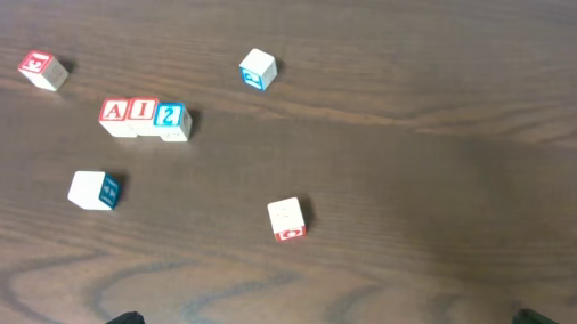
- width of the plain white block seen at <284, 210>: 0.030m.
